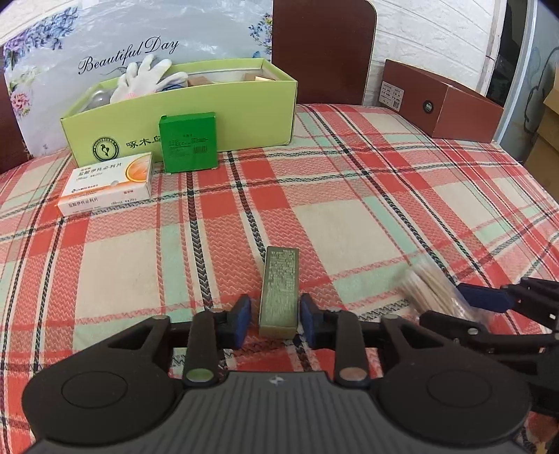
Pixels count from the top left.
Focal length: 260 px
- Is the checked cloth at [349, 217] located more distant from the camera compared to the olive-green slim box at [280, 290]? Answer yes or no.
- Yes.
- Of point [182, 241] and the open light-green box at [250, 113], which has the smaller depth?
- Point [182, 241].
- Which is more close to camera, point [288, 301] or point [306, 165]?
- Point [288, 301].
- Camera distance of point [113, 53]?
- About 26.7 cm.
